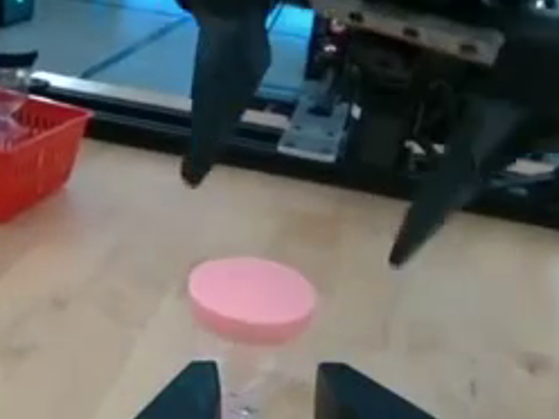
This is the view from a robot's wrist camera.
lens-to-surface at <100, 30> distance ... 424.3cm
lens-to-surface at <341, 296> distance ... 45.5cm
lens-to-surface at <161, 97> distance ... 74.0cm
